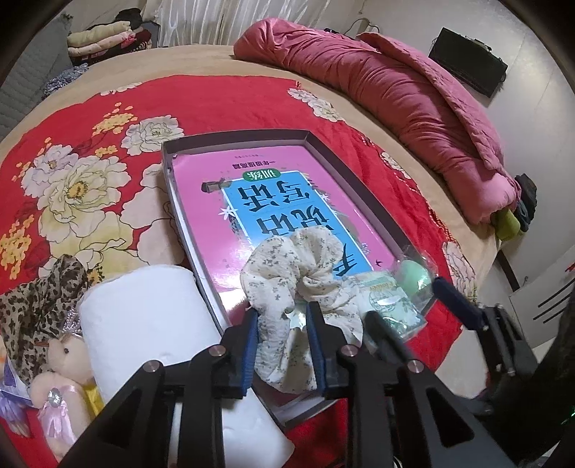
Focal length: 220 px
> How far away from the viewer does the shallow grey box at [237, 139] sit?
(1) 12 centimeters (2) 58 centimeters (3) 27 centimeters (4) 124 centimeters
(3) 27 centimeters
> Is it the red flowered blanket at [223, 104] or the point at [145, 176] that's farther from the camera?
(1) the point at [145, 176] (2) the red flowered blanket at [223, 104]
(2) the red flowered blanket at [223, 104]
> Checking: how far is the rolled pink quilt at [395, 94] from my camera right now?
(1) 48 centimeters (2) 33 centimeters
(1) 48 centimeters
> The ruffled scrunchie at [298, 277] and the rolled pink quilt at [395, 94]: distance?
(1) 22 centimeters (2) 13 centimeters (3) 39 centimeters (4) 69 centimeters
(4) 69 centimeters
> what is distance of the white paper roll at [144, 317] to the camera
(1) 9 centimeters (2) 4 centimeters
(1) 9 centimeters
